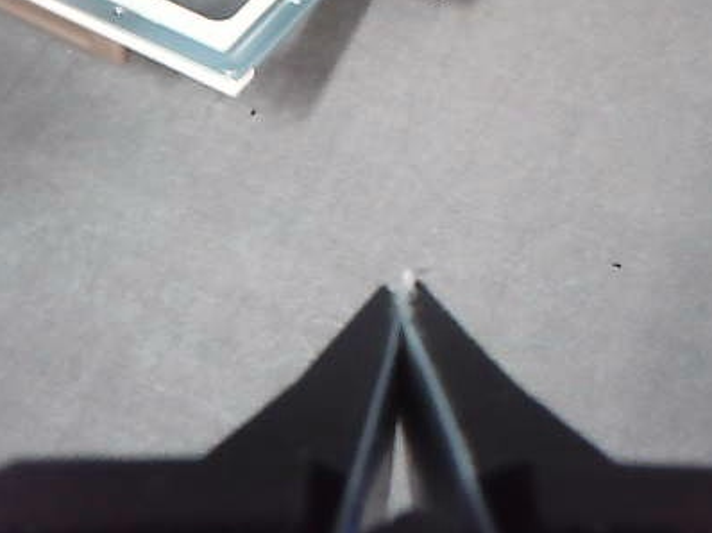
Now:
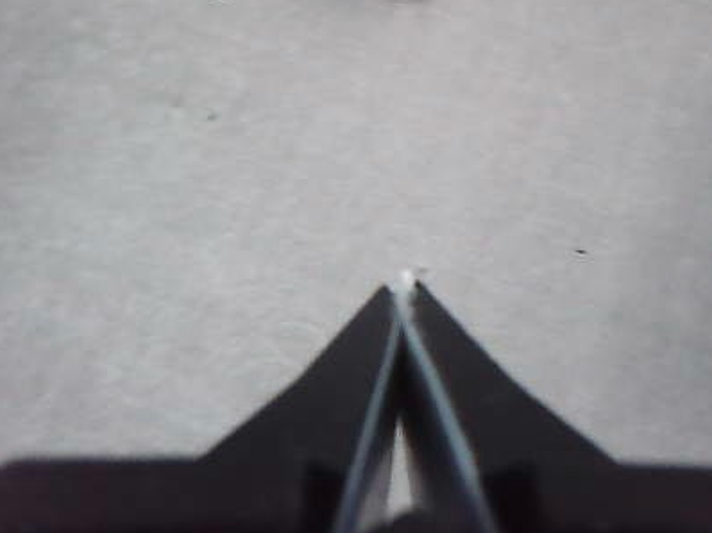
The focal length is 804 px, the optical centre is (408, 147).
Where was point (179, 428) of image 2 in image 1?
[209, 417]
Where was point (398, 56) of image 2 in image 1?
[440, 59]
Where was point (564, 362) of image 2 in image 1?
[595, 375]
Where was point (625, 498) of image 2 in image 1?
on the gripper
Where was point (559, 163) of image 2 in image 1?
[598, 174]
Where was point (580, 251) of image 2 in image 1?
[616, 265]
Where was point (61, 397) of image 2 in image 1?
[95, 381]
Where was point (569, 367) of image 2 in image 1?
[600, 381]
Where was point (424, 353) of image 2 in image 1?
on the gripper
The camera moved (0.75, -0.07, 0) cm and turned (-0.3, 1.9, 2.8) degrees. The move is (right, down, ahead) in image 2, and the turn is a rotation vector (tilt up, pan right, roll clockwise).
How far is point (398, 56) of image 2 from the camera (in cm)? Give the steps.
In image 1: (440, 59)
Lens distortion: small
With the camera's turn undone = (440, 59) rotated by (0.3, -1.9, -2.8) degrees = (409, 54)
Shift in x = 409 - 398 = 11 px
Pixels from centre = 409 - 408 = 1 px
Depth = (focal length · move right - pixels from centre · move ahead) / shift = (804 · 0.75 - 1 · 0) / 11 = (603 - 0) / 11 = 603 / 11 = 54.8 cm
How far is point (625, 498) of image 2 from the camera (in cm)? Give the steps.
In image 1: it moves with the camera, so can't triangulate
Depth by eye ≈ 5.5 cm
